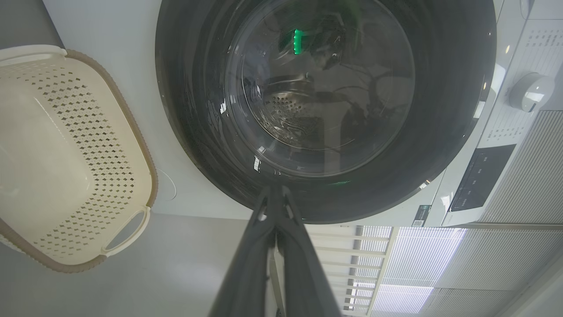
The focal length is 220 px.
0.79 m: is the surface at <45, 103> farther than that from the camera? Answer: Nope.
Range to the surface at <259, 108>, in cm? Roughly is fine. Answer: Approximately 36 cm.
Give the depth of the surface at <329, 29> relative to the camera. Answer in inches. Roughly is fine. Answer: Approximately 11 in.
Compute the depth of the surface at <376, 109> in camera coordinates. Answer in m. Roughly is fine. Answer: Approximately 0.33 m.
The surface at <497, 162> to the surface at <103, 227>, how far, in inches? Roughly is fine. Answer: Approximately 27 in.
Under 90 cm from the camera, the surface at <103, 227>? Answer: Yep.
